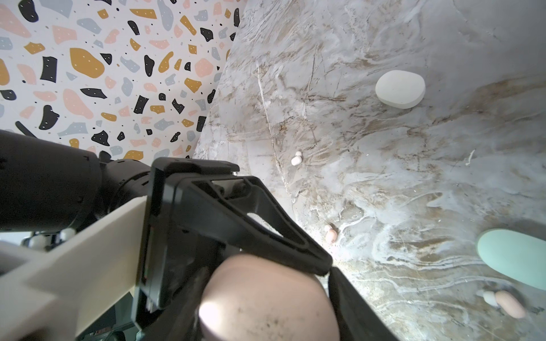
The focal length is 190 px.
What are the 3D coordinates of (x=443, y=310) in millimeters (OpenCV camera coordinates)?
(203, 154, 221)

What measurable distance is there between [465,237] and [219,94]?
0.620 meters

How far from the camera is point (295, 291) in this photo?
0.074 m

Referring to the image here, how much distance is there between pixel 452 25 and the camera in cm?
25.1

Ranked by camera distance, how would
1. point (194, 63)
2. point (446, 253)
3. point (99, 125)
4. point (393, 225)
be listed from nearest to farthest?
point (446, 253) → point (393, 225) → point (99, 125) → point (194, 63)

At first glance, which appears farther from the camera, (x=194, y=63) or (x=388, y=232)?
(x=194, y=63)

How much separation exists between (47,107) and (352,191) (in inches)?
28.08

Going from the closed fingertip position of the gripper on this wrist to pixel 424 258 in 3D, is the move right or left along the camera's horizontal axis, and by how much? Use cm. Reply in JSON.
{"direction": "right", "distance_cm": 19.5}

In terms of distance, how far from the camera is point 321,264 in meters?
0.088

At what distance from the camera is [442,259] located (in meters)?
0.228

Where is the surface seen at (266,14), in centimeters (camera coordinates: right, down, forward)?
(-0.8, -38.5, 50.7)

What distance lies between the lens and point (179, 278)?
11.0 centimetres

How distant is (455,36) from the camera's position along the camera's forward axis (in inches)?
9.73

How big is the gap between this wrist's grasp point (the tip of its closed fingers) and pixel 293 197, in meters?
0.286

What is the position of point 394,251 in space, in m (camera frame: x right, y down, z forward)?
(0.170, 0.105, 0.259)

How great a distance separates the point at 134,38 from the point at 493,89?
2.373ft

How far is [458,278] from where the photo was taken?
21.7 cm

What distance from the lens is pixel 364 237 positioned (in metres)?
0.286

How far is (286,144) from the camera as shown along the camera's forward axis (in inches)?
15.93

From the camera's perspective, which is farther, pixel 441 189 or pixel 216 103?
pixel 216 103

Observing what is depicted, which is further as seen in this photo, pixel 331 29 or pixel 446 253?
pixel 331 29

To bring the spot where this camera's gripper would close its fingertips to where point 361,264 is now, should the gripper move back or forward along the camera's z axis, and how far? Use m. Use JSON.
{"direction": "forward", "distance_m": 0.188}

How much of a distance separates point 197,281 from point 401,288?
11.07 inches

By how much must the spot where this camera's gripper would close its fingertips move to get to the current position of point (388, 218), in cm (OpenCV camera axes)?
(16.9, 1.5, 17.4)

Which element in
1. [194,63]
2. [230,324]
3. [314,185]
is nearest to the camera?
[230,324]

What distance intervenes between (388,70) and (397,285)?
28.9cm

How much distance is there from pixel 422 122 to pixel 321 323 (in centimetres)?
28.9
